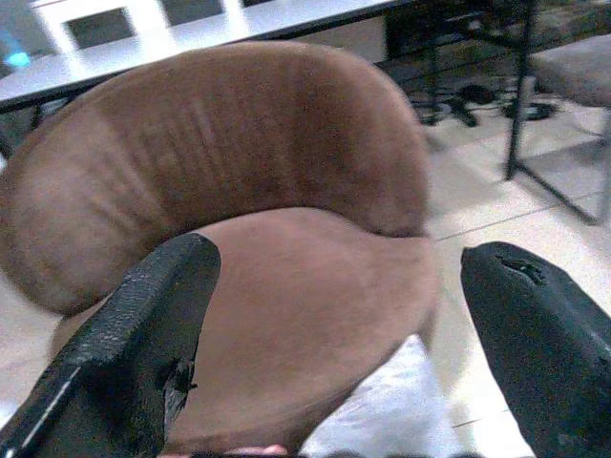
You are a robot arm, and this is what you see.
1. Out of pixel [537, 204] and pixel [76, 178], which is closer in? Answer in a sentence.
Pixel [76, 178] is the nearer one.
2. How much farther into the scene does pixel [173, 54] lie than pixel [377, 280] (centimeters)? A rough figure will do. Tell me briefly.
Close to 25 centimetres.
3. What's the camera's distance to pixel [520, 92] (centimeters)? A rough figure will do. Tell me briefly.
Looks like 128 centimetres.
